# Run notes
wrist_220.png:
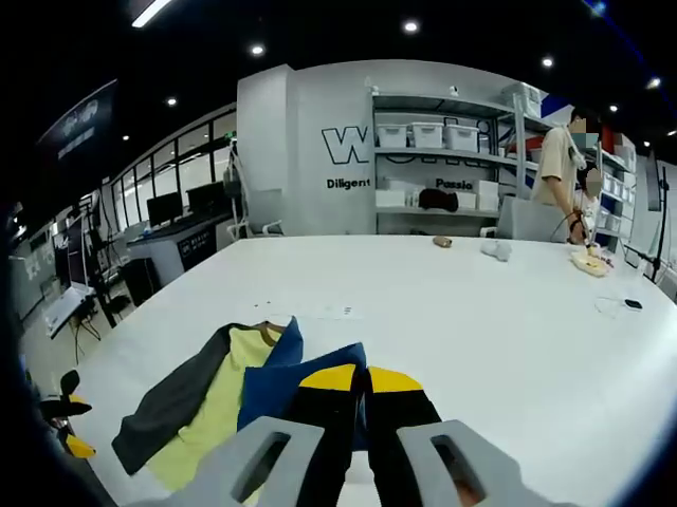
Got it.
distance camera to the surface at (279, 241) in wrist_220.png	1.02 m
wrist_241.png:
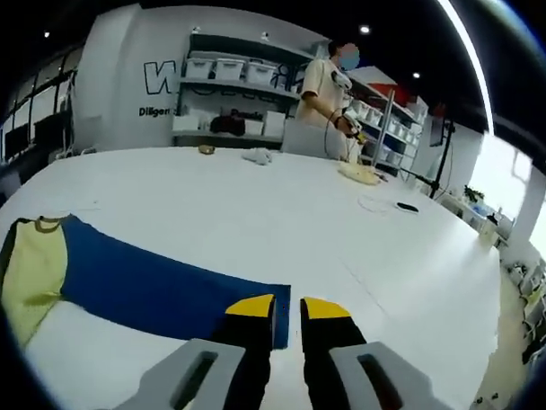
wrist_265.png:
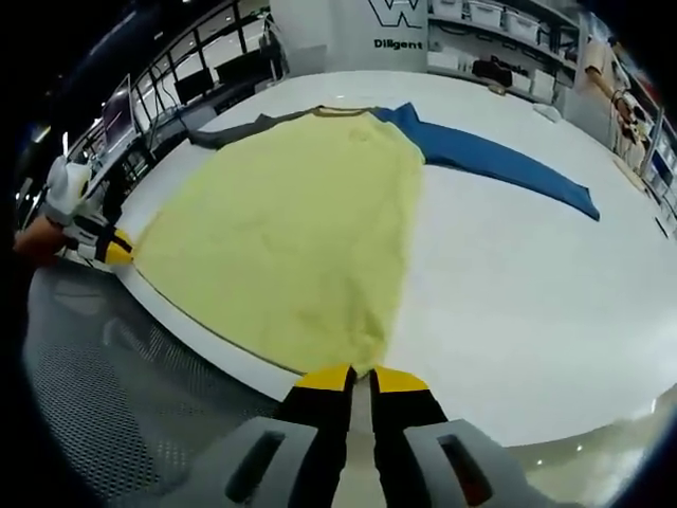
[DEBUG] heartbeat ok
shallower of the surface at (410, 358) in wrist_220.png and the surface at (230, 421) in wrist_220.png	The surface at (230, 421) in wrist_220.png
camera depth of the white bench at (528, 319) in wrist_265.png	0.12 m
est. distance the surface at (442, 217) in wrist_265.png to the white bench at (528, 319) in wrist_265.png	0.11 m
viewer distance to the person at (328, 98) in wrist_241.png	1.09 m
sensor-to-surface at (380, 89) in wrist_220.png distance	1.95 m
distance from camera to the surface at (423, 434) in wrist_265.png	0.05 m
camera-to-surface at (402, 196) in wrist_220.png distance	1.92 m
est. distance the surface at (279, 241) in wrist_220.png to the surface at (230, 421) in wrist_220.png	0.88 m
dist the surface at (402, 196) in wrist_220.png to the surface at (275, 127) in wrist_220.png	1.60 m
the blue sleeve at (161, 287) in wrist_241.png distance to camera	0.18 m
